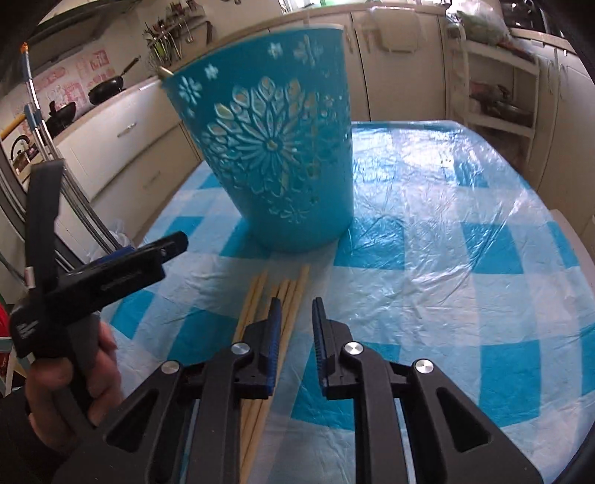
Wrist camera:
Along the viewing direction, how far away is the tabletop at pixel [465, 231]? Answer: Around 6.2 in
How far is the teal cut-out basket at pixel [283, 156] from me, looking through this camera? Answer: Around 4.7 in
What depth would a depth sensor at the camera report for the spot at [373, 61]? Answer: Around 26.5 in
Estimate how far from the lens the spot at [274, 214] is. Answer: Around 6.2 in
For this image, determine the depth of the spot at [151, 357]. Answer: Around 5.9 in
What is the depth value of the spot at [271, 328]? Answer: Around 3.7 in
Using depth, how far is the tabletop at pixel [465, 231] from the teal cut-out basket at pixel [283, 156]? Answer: Around 6.4 in
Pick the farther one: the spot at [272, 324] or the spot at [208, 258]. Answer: The spot at [208, 258]
